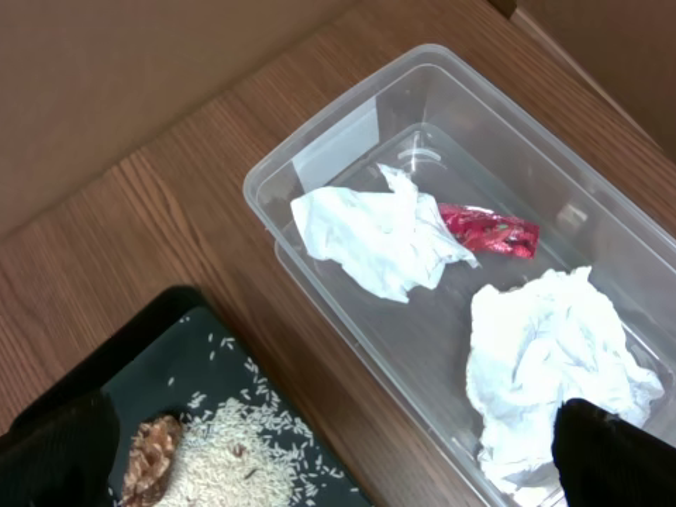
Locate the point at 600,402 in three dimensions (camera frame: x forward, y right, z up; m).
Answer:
(0.327, 0.190, -0.107)

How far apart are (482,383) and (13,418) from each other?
38.9 cm

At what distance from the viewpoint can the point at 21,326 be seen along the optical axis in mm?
412

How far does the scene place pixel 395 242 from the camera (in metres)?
0.36

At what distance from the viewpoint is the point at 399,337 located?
0.37m

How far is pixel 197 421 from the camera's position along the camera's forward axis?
14.41 inches

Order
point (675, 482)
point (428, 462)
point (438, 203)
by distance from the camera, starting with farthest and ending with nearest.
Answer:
point (438, 203) → point (428, 462) → point (675, 482)

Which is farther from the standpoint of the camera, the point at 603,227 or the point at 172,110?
the point at 172,110

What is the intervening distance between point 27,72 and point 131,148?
124 mm

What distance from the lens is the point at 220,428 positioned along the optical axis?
363 millimetres

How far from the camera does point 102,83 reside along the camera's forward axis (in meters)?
0.38

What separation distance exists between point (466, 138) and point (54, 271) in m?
0.39

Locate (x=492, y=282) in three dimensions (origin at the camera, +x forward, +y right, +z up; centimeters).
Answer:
(37.8, 12.8, -2.4)

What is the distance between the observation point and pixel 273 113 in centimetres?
45.8

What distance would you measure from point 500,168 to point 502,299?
108mm

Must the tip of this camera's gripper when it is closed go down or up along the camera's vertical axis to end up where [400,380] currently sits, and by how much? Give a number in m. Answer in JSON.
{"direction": "down", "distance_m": 0.066}

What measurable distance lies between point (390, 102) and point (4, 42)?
10.83 inches

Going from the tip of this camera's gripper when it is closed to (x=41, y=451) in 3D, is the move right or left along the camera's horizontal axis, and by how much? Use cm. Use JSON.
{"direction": "left", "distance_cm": 4.6}

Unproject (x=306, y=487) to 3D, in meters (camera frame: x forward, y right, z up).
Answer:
(0.346, -0.024, -0.178)

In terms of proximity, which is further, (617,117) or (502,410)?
(617,117)

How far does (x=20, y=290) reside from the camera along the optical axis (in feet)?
1.39

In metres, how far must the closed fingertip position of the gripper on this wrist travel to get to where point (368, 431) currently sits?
0.28

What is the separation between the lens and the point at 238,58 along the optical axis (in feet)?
1.48

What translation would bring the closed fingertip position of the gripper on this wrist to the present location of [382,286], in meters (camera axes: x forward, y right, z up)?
(0.264, 0.036, 0.008)

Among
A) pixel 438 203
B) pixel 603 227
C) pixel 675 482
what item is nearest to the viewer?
pixel 675 482

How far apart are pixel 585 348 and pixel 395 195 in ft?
0.60
